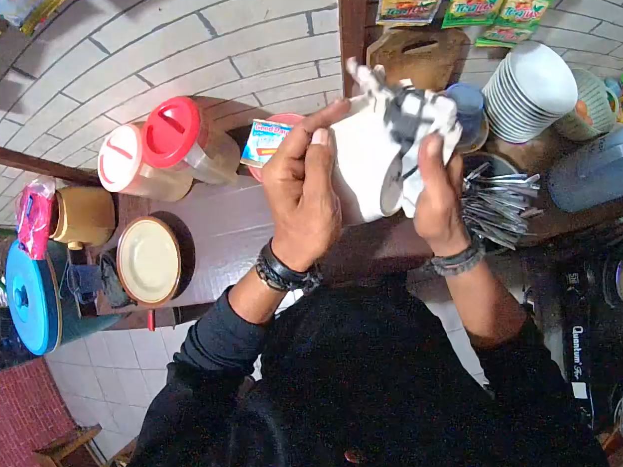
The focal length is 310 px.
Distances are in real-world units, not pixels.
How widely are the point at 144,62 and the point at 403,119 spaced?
1.314 feet

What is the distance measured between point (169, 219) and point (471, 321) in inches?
24.90

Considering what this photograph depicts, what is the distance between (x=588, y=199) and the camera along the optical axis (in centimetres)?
50.0

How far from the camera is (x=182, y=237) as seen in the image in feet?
2.14

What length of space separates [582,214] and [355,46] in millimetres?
673

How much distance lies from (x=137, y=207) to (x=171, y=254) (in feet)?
0.67

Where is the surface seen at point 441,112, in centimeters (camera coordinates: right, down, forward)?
(10.5, -10.2, 22.4)

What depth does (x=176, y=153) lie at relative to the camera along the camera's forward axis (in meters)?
0.47

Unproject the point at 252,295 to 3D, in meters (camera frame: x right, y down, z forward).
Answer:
(-0.062, 0.062, 0.305)

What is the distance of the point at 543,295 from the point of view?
664mm

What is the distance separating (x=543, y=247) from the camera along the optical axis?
630mm

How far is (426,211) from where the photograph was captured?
0.875 feet

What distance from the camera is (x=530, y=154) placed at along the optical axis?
0.57m

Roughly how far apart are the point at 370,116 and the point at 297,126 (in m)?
0.07

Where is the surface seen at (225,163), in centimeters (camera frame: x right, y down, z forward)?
(-20.3, -15.8, 67.9)

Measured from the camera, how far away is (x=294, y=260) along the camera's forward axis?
27.9 cm

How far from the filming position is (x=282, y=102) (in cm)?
59.1
